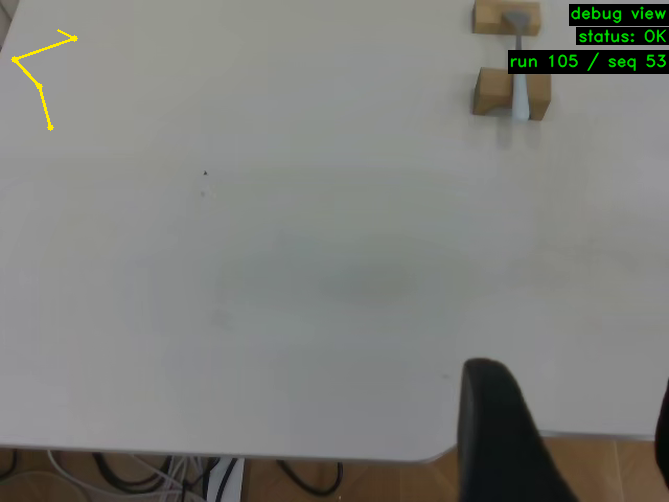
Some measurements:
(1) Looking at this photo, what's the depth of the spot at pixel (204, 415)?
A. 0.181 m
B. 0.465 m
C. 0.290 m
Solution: B. 0.465 m
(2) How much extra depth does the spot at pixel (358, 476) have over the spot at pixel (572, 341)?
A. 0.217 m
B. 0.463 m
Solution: B. 0.463 m
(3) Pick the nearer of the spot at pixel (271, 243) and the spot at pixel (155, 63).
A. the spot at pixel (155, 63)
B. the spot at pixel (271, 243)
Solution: B. the spot at pixel (271, 243)
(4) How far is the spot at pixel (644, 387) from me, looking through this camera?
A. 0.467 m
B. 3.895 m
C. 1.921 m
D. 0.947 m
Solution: A. 0.467 m
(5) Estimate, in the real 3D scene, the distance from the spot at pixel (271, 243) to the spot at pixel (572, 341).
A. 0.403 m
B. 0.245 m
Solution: B. 0.245 m
